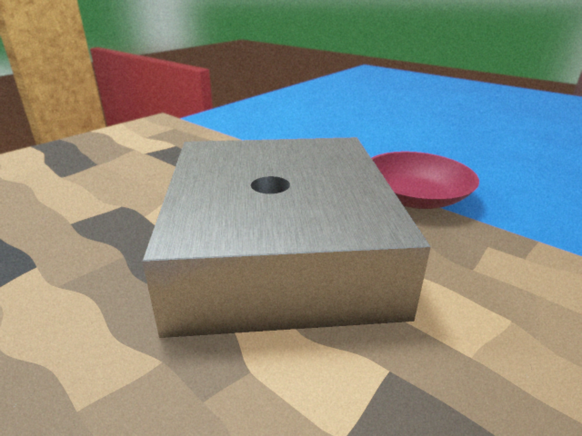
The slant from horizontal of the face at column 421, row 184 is 1 degree.
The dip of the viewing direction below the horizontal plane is 31 degrees.
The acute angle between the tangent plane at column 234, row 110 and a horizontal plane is 0 degrees.
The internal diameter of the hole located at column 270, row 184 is 2.5 cm.
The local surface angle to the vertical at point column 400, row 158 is 32 degrees.
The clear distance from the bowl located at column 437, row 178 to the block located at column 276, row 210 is 0.6 cm.
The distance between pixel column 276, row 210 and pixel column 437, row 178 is 19.9 cm.
